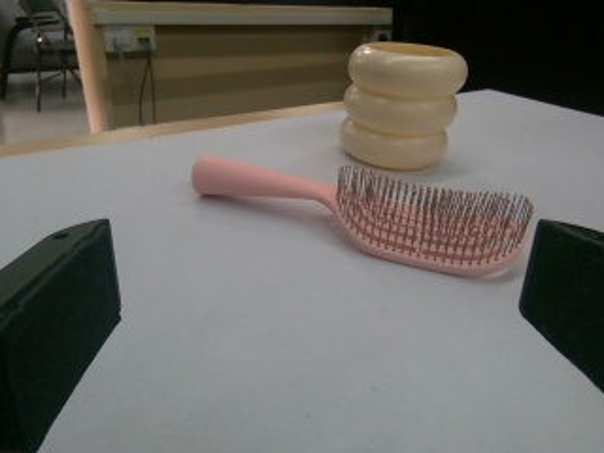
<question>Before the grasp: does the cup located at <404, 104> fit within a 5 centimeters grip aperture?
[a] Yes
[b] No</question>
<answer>[b]</answer>
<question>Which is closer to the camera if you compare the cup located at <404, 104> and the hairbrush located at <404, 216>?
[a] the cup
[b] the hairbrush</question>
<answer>[b]</answer>
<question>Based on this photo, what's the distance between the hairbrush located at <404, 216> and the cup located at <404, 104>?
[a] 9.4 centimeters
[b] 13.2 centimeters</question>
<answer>[b]</answer>
